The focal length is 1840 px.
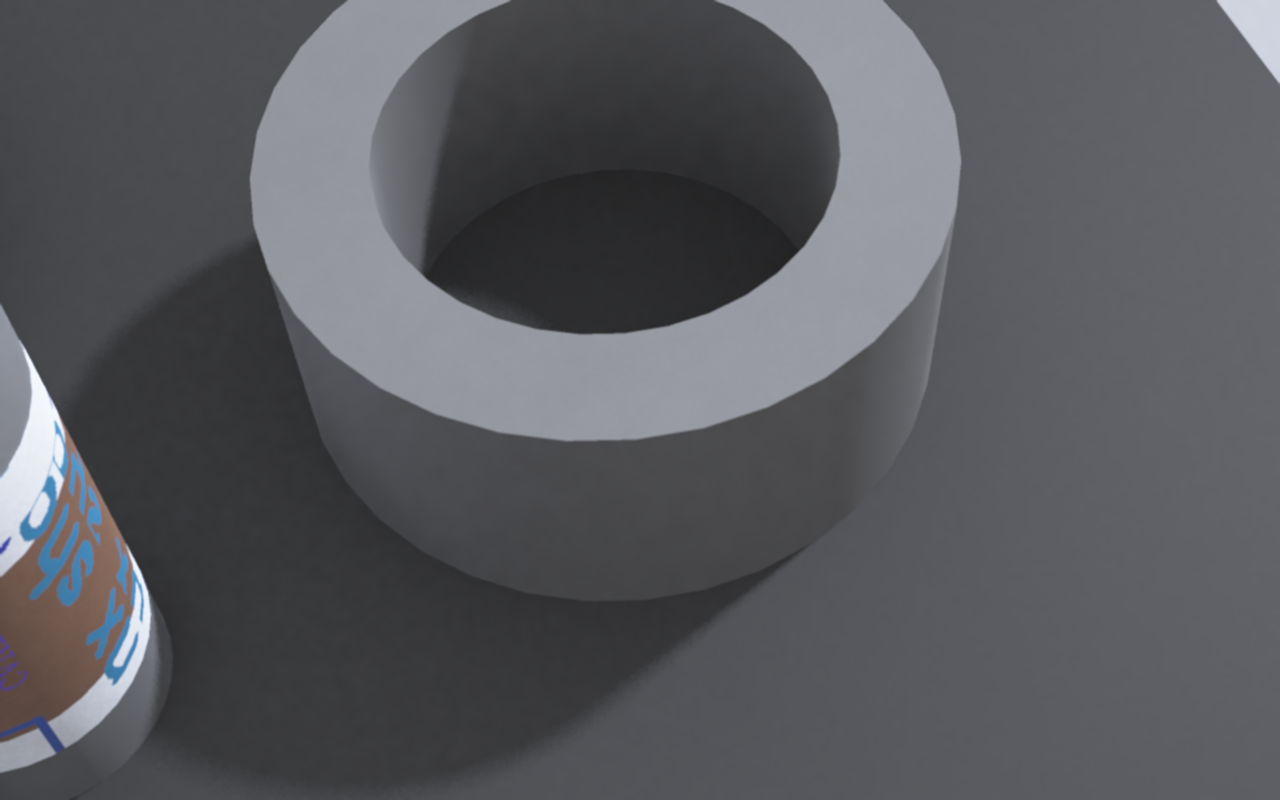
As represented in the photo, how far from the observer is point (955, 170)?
29.1 cm

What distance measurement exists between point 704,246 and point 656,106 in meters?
0.028

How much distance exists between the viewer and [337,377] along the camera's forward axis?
0.921ft

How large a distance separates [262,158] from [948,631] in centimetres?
13.5

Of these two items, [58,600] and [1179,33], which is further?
[1179,33]

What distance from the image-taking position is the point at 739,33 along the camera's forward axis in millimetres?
318

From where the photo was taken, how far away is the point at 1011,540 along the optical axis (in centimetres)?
30.8

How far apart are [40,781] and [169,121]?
145 millimetres

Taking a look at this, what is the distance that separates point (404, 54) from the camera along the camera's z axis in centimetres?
31.0

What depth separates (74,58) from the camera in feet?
1.248

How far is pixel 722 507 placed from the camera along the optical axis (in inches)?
11.23

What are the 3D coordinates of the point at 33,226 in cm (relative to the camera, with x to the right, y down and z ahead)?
(-11.7, -3.3, 35.5)

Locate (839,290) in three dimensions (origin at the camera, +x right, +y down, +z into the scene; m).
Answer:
(0.030, -0.017, 0.279)

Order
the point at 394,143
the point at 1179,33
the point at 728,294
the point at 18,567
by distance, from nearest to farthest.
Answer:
the point at 18,567
the point at 394,143
the point at 728,294
the point at 1179,33

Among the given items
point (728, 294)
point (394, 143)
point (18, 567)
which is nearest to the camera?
point (18, 567)

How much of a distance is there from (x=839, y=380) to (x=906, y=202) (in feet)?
0.111

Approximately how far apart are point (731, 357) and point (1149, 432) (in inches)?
3.52

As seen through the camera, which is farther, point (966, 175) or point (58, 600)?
point (966, 175)

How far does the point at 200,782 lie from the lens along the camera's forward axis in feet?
0.945

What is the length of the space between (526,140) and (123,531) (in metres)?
0.103

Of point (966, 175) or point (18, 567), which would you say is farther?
point (966, 175)

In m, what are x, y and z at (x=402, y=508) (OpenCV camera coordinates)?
(-0.039, 0.018, 0.302)

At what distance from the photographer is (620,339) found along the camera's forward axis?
0.901 feet
